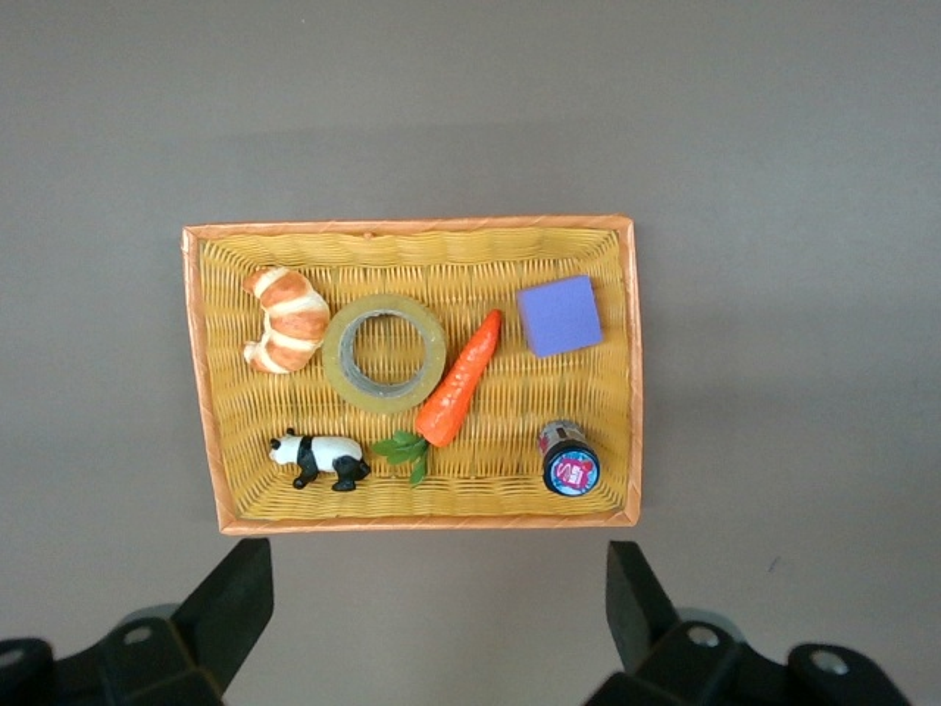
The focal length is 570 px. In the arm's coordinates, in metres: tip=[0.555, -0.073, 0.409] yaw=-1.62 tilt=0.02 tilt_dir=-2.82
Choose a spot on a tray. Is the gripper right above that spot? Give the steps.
Tray: at (410, 228)
Where the gripper would land: (461, 382)
Gap right in the image ≈ -0.041 m
Gap up in the image ≈ 0.140 m
Image right, in the arm's axes = (cos(yaw), sin(yaw)) = (cos(-1.62), sin(-1.62)) = (-0.049, -0.999)
Image up, in the arm's axes = (-sin(yaw), cos(yaw)) = (0.999, -0.049)
Move = gap right * image right + gap up * image up = -0.041 * (-0.049, -0.999) + 0.140 * (0.999, -0.049) = (0.142, 0.034) m
New position = tip + move = (0.555, -0.073) + (0.142, 0.034) = (0.697, -0.039) m
Length of the move = sqrt(0.142^2 + 0.034^2) = 0.146 m
Lined up (within 0.02 m)? 0.146 >= 0.02, so no
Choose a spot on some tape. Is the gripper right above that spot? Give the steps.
Tape: at (384, 349)
Where the gripper would land: (461, 382)
Gap right in the image ≈ -0.078 m
Gap up in the image ≈ 0.030 m
Image right, in the arm's axes = (cos(yaw), sin(yaw)) = (cos(-1.62), sin(-1.62)) = (-0.049, -0.999)
Image up, in the arm's axes = (-sin(yaw), cos(yaw)) = (0.999, -0.049)
Move = gap right * image right + gap up * image up = -0.078 * (-0.049, -0.999) + 0.030 * (0.999, -0.049) = (0.034, 0.076) m
New position = tip + move = (0.555, -0.073) + (0.034, 0.076) = (0.589, 0.003) m
Length of the move = sqrt(0.034^2 + 0.076^2) = 0.083 m
Lined up (within 0.02 m)? 0.083 >= 0.02, so no
